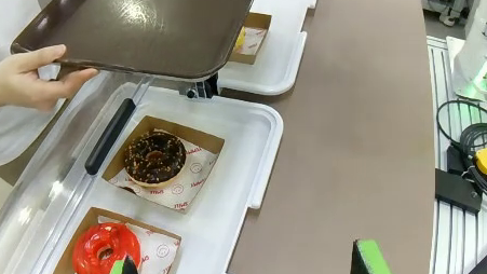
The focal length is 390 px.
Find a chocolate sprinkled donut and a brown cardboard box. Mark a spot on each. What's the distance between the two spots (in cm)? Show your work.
Chocolate sprinkled donut: at (157, 155), depth: about 57.1 cm
Brown cardboard box: at (63, 273), depth: about 47.7 cm
Offset across the image: about 19.5 cm
Depth offset = 57.1 - 47.7 = 9.4 cm
Straight-line distance = sqrt(offset across the image^2 + depth offset^2) = sqrt(19.5^2 + 9.4^2) = 21.6 cm
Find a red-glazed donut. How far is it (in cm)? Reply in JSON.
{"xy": [108, 242], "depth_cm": 48.7}
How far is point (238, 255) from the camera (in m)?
0.499
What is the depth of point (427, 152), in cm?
56.2
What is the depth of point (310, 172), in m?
0.564
